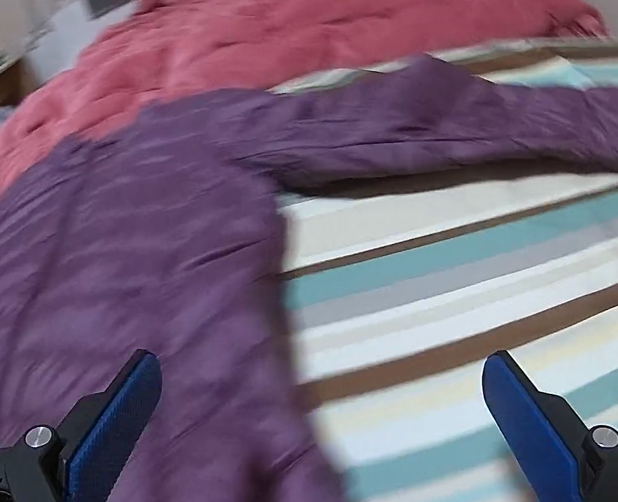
Looking through the camera, the striped bed at (546, 305) is about 18.9 centimeters away.
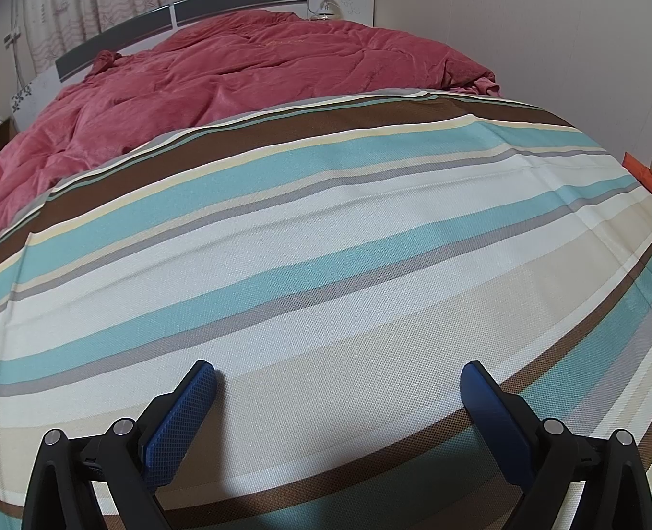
Looking through the camera, the crumpled red blanket at (225, 73) is about 48.9 centimeters away.
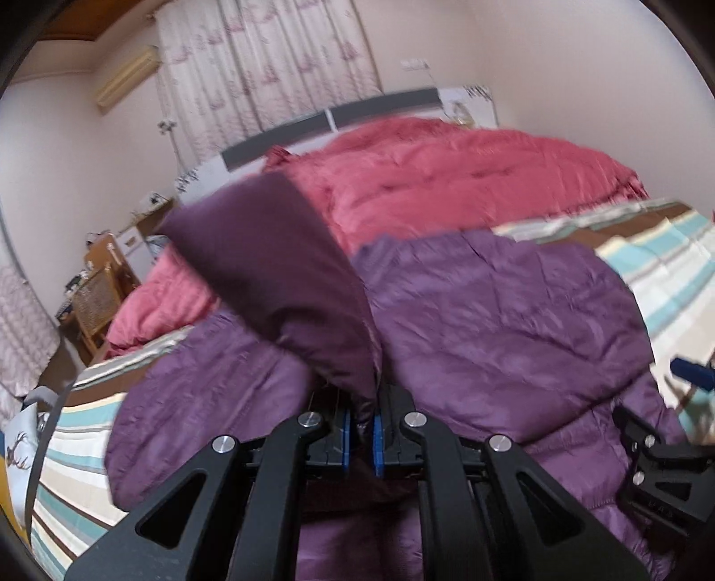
Looking through the camera, point (399, 260) is about 28.9 centimeters away.
